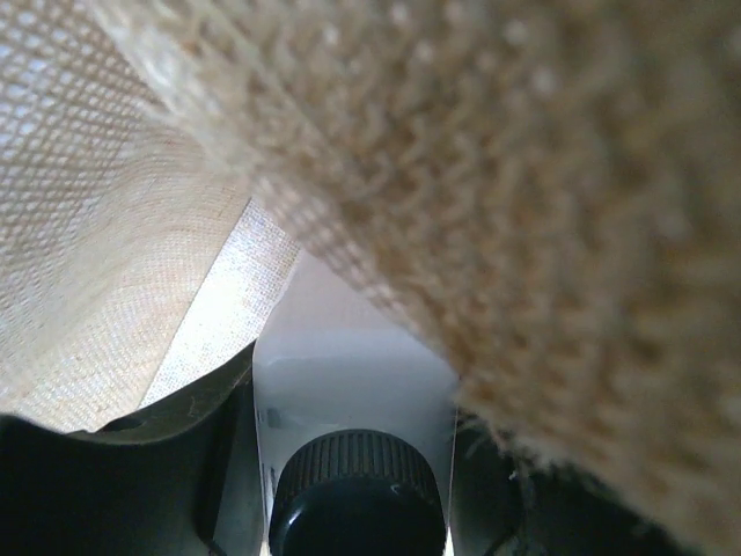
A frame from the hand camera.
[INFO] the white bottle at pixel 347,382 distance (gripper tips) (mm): 51
